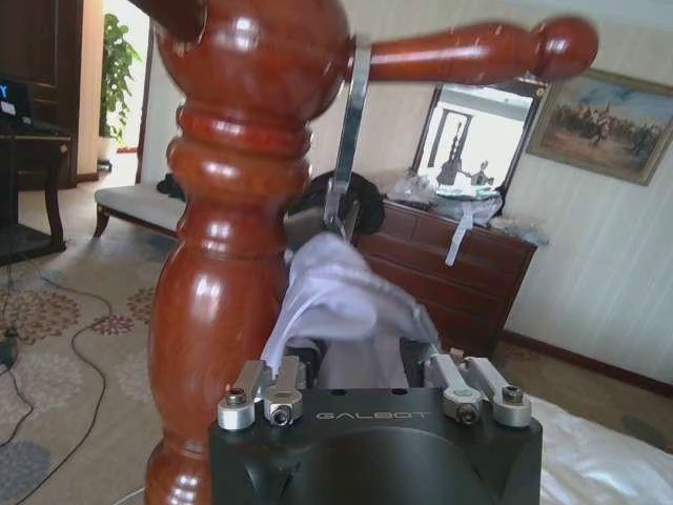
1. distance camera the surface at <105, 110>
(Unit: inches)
Its depth is about 186.7 in.
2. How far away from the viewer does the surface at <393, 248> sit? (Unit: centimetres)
The camera is 288.2 cm from the surface at <393, 248>.
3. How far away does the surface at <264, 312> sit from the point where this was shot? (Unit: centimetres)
21.6 cm, roughly.
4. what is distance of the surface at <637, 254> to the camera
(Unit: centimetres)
292.1 cm, roughly.
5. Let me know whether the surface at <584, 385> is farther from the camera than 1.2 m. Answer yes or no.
Yes
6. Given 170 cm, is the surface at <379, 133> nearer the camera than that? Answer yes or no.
No
